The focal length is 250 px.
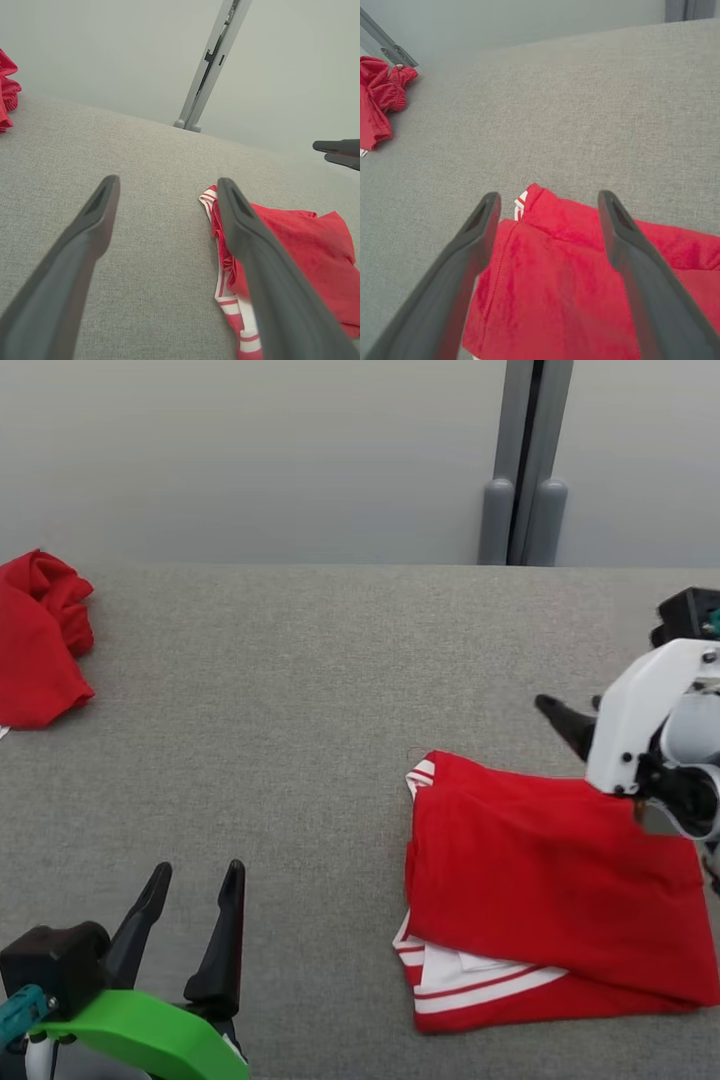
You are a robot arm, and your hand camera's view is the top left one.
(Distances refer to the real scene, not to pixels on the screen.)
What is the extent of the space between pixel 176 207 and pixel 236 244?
25.0 centimetres

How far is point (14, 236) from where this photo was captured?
0.226 m

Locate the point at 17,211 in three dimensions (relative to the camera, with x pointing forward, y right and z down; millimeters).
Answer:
(244, -172, 33)

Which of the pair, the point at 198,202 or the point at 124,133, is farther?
the point at 124,133

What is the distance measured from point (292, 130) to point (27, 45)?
1.019m

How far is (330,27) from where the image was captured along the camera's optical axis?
0.810m

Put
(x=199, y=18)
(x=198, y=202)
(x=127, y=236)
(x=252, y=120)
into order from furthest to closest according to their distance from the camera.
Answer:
(x=252, y=120) > (x=199, y=18) > (x=198, y=202) > (x=127, y=236)

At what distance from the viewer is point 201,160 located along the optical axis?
45.8cm

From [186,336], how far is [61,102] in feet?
1.496

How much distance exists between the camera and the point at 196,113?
939 millimetres

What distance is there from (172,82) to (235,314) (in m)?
0.770

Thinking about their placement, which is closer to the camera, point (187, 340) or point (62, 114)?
point (187, 340)

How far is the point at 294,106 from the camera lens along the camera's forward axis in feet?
3.180

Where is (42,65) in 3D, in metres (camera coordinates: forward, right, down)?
(0.730, -0.443, -0.371)

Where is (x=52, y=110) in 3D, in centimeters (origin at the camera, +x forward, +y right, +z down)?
(41.9, -23.1, -12.7)

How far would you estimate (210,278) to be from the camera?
0.278m

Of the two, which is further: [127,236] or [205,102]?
[205,102]

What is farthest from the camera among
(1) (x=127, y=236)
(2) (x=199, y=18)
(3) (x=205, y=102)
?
(3) (x=205, y=102)

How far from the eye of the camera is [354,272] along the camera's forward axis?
0.329 meters

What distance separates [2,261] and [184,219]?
0.204 meters

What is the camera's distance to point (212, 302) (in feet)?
0.854

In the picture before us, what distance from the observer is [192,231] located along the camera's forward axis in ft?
1.029

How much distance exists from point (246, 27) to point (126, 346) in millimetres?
893
